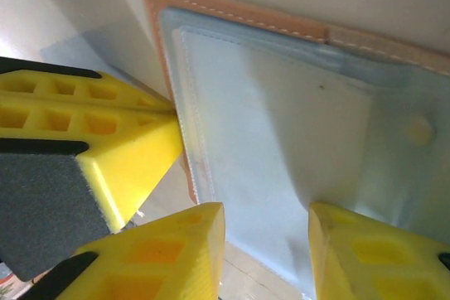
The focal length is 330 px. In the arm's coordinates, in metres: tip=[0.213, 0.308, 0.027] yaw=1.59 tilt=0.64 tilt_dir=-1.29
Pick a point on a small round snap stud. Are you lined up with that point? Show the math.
Small round snap stud: at (417, 128)
Where the gripper would land if lowered vertically: (284, 199)
Gap right in the image ≈ 0.029 m
Gap up in the image ≈ 0.039 m
Image right, in the arm's axes = (cos(yaw), sin(yaw)) = (cos(1.59), sin(1.59)) = (-0.019, 1.000)
Image up, in the arm's axes = (-sin(yaw), cos(yaw)) = (-1.000, -0.019)
Move = gap right · image right + gap up · image up = 0.029 · (-0.019, 1.000) + 0.039 · (-1.000, -0.019) = (-0.040, 0.028) m
New position = tip + move = (0.213, 0.308) + (-0.040, 0.028) = (0.173, 0.336) m
Distance to move = √((-0.040)² + 0.028²) = 0.049 m
Lined up (within 0.02 m)? 0.049 ≥ 0.02, so no
